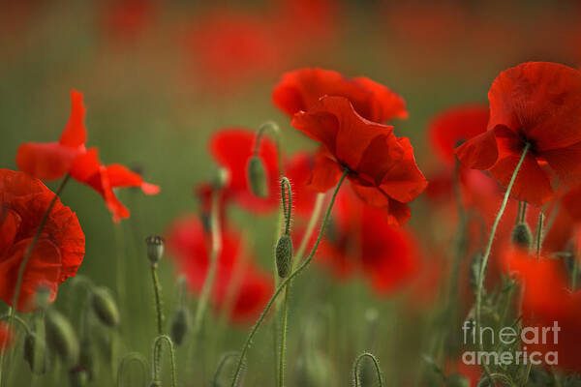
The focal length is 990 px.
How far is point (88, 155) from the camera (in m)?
0.525
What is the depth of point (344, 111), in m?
0.555
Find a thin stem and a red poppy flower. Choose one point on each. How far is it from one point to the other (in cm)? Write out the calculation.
Thin stem: at (489, 246), depth ≈ 51.3 cm
Red poppy flower: at (79, 162), depth ≈ 52.4 cm
Offset in the image plane ≈ 21.9 cm
Depth offset = 52.4 − 51.3 = 1.1 cm
Straight-line distance = √(offset in the image plane² + depth offset²) = √(21.9² + 1.1²) = 21.9 cm
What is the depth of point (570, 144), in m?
0.561
